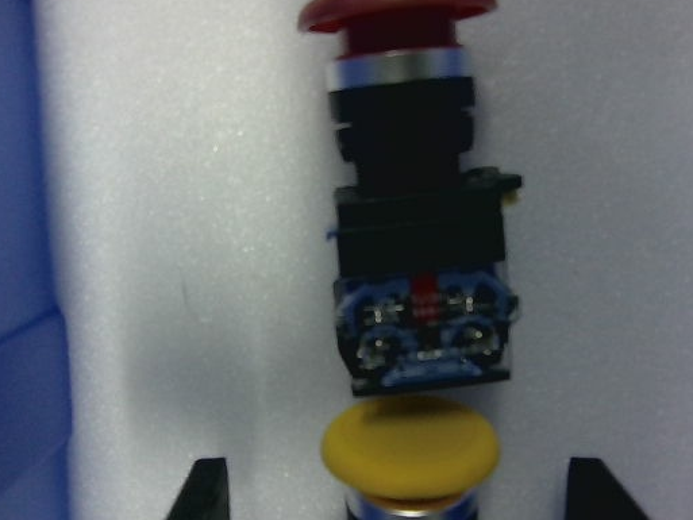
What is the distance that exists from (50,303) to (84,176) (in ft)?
0.104

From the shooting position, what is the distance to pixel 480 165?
5.74 inches

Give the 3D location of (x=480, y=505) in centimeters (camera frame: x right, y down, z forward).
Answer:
(3.4, 6.3, 16.1)

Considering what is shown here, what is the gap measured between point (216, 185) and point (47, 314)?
1.98 inches

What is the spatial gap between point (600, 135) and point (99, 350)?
0.428 ft

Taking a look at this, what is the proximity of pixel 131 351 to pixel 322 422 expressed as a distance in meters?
0.050

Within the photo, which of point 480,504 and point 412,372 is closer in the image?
point 412,372

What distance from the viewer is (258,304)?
0.153 metres

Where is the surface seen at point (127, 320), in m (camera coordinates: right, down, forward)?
(-0.053, 0.015, 0.154)

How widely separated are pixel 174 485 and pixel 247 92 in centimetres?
10.0

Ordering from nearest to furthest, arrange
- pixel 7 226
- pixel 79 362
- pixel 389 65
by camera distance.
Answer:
1. pixel 389 65
2. pixel 7 226
3. pixel 79 362

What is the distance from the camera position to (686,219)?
147 mm

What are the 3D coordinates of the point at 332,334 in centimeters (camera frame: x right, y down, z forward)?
(-0.3, 1.8, 15.4)

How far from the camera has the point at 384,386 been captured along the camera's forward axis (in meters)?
0.127

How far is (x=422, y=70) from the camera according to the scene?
0.112 metres

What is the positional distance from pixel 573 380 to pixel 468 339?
0.046m

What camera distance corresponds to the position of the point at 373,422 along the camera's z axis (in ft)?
0.461

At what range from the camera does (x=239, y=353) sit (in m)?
0.155

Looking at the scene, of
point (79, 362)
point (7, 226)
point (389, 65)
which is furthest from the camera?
point (79, 362)

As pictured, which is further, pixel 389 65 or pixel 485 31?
pixel 485 31

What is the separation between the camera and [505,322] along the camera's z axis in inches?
4.92

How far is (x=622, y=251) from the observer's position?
0.149m

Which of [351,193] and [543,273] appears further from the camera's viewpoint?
[543,273]
